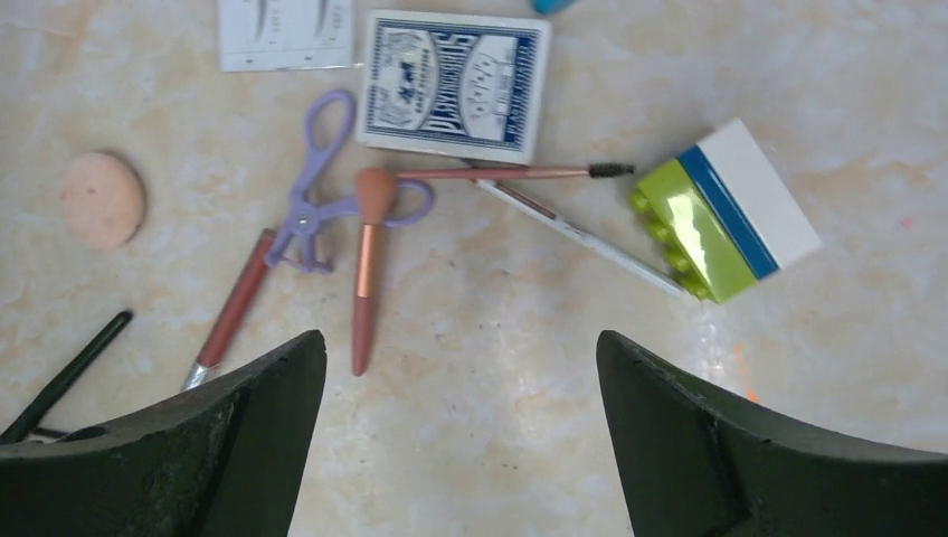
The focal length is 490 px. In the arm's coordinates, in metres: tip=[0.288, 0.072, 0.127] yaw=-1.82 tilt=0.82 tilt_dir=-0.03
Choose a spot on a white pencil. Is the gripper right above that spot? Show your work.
White pencil: at (499, 189)
Spot straight below the gripper: (512, 295)
Gap right in the image ≈ -0.006 m
Gap up in the image ≈ 0.055 m
Image right, in the arm's axes = (cos(yaw), sin(yaw)) = (cos(-1.82), sin(-1.82)) = (-0.247, -0.969)
Image up, in the arm's axes = (-sin(yaw), cos(yaw)) = (0.969, -0.247)
Move = gap right × image right + gap up × image up = -0.006 × (-0.247, -0.969) + 0.055 × (0.969, -0.247) = (0.055, -0.008) m
New position = tip + move = (0.288, 0.072) + (0.055, -0.008) = (0.343, 0.064) m
Length of the move = √(0.055² + (-0.008)²) = 0.056 m
Lined up (within 0.02 m)? 0.056 ≥ 0.02, so no
